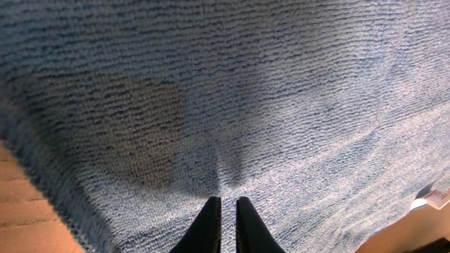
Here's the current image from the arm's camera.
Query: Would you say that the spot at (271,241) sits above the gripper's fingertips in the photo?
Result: No.
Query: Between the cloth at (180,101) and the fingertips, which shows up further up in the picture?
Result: In the picture, the cloth at (180,101) appears further up.
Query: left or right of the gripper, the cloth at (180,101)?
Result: Left, that's it.
